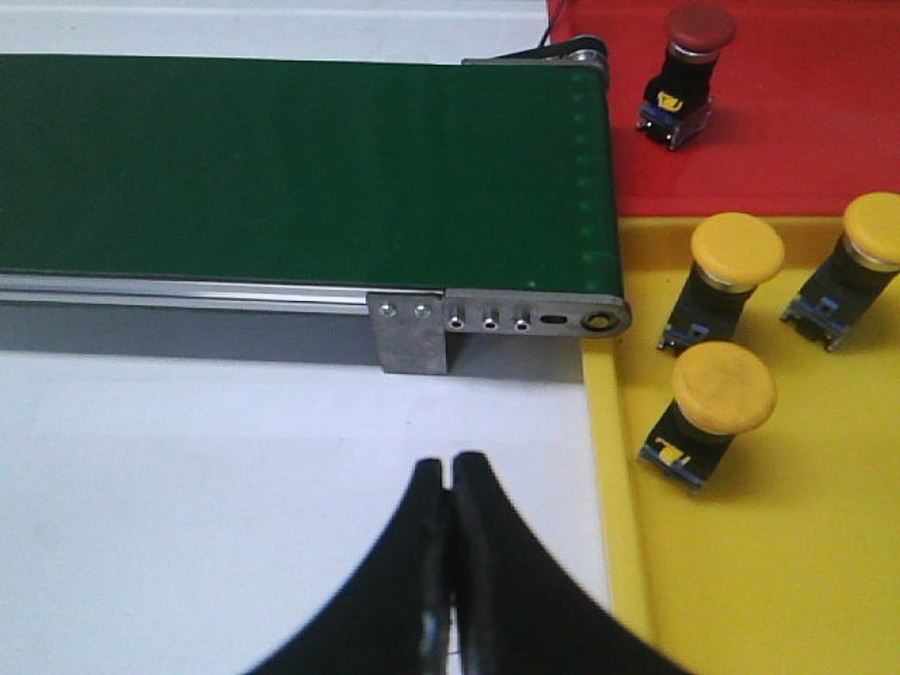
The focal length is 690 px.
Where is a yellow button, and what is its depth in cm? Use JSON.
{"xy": [723, 387], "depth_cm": 26.1}
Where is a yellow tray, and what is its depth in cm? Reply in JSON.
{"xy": [767, 573], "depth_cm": 29.5}
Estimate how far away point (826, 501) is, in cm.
31.0
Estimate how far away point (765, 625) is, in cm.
28.5
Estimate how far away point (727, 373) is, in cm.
26.4
